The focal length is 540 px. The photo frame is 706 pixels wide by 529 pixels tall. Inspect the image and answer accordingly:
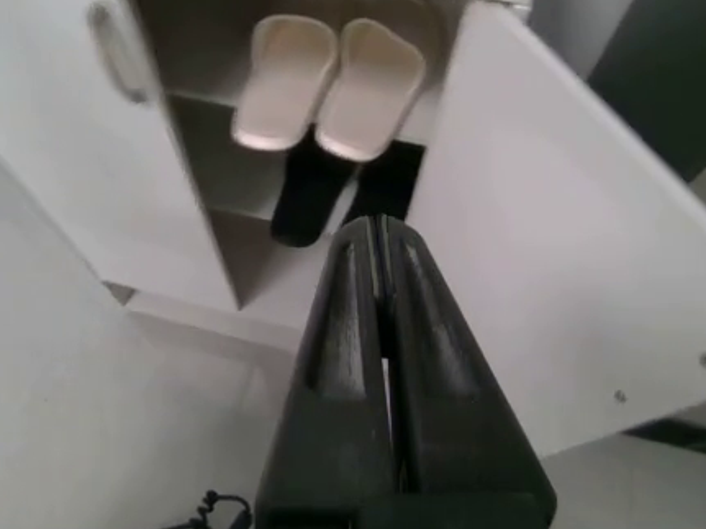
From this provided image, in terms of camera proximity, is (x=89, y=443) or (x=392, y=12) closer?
(x=392, y=12)

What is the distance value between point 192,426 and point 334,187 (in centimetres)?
58.5

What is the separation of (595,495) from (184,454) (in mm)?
798

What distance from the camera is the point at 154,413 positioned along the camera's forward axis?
1.07 m

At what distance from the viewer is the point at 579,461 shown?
3.442 ft

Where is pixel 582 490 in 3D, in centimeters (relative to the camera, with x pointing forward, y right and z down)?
(103.1, 43.8, 43.3)

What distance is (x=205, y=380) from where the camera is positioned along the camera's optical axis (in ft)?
3.57

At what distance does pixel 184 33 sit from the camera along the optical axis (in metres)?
0.65

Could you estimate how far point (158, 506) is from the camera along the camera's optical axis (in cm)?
101.5

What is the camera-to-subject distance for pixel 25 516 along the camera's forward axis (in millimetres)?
1005

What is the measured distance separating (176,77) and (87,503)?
2.781 ft

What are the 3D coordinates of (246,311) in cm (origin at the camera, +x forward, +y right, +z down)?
(97.0, -19.6, 8.5)

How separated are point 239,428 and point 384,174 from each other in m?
0.60

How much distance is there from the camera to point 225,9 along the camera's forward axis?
2.220ft

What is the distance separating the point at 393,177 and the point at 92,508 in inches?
33.55

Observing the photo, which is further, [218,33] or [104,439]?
[104,439]

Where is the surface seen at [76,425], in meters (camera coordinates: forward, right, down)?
(1.065, -0.564, 0.326)

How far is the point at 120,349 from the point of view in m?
1.11

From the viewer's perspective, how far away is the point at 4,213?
1236 mm

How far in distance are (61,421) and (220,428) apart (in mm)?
330

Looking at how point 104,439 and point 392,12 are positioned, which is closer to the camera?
point 392,12
